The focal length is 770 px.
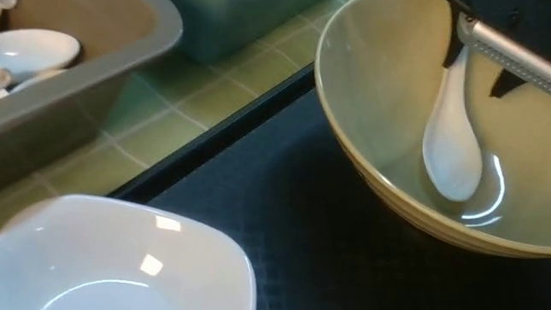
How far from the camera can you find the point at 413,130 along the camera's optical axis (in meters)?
0.51

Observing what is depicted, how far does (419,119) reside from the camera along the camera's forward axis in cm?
51.0

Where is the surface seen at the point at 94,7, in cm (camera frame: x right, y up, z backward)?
(-10.0, 8.3, -45.4)

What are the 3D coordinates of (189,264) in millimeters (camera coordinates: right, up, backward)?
(-42, -55, -396)

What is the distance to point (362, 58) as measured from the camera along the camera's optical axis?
48.0 centimetres

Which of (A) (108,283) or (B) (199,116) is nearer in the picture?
(A) (108,283)

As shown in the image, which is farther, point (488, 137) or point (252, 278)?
point (488, 137)

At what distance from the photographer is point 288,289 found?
0.42 meters

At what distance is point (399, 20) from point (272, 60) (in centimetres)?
10.3

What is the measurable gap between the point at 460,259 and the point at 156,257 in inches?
7.11

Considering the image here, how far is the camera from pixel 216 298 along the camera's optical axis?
1.261 ft

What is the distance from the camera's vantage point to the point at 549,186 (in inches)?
19.04

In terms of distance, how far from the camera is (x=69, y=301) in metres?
0.39

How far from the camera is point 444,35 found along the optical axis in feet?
1.67

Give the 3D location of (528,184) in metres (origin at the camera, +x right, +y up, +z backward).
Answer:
(0.166, -0.020, -0.492)

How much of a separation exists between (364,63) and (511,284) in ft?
0.54

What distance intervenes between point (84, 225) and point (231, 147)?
119mm

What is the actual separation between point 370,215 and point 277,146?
75 millimetres

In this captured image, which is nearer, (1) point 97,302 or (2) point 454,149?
(1) point 97,302

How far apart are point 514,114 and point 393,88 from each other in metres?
0.09

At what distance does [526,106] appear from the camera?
506mm
